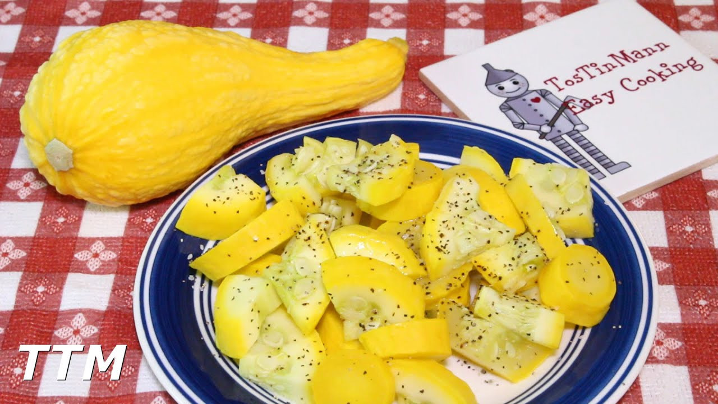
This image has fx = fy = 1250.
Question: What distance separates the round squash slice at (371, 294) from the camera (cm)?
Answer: 53.0 centimeters.

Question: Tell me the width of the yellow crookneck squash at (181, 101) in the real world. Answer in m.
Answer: 0.077 meters.

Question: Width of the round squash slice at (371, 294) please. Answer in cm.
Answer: 4.6 centimeters.

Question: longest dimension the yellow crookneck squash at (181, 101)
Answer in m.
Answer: 0.190 meters.

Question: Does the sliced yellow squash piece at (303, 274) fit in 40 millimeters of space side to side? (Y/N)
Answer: Y.

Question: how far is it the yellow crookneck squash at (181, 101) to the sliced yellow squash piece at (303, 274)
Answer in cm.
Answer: 11.9 centimeters.

